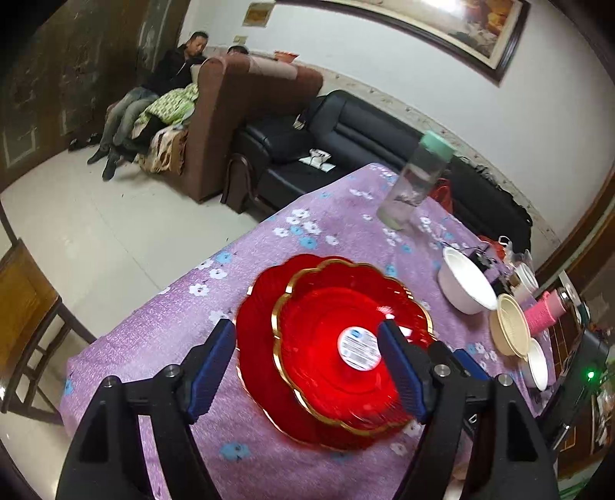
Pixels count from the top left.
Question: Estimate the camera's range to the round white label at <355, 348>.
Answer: 0.204 m

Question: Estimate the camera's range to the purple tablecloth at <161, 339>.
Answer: 0.181 m

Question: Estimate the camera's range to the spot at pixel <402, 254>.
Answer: 0.412 m

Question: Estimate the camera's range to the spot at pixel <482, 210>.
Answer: 1.226 m

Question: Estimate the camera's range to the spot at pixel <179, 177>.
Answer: 1.313 m

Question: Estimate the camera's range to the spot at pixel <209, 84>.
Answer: 0.849 m

